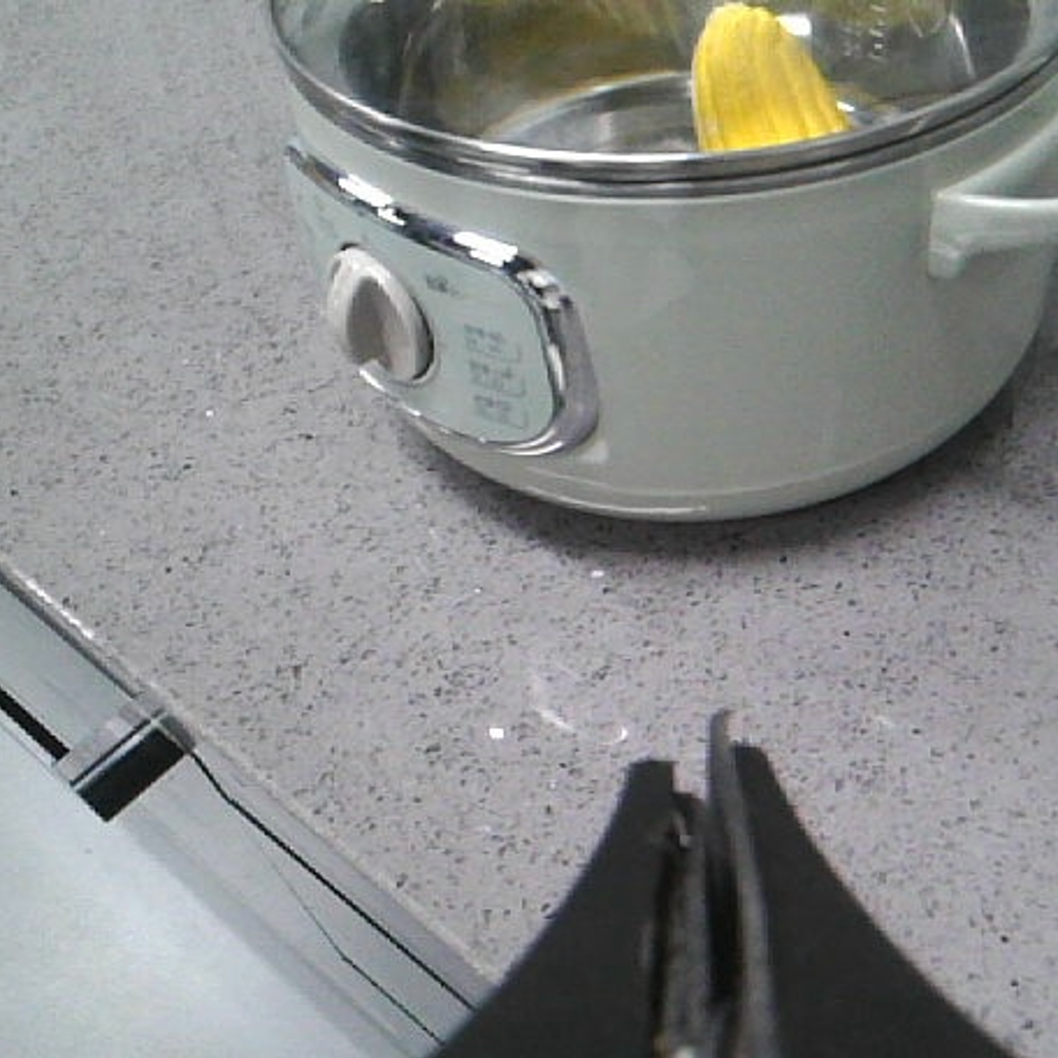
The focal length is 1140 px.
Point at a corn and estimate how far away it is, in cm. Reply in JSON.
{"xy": [762, 93], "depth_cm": 37.2}
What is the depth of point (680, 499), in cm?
33.8
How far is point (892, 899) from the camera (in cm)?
29.2
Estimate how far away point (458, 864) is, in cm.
30.3
